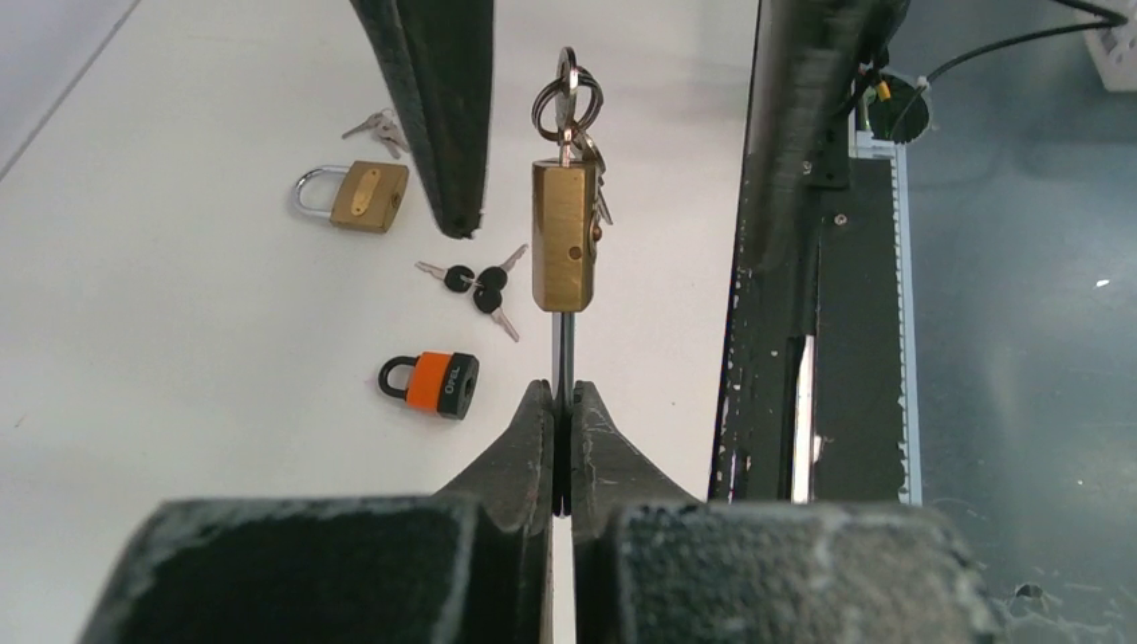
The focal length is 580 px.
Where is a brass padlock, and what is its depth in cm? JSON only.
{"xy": [566, 231], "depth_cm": 10.2}
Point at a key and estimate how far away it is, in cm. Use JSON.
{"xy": [487, 295], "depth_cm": 45.3}
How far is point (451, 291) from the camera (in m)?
0.464
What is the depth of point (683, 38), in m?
0.568
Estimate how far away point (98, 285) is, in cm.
49.7
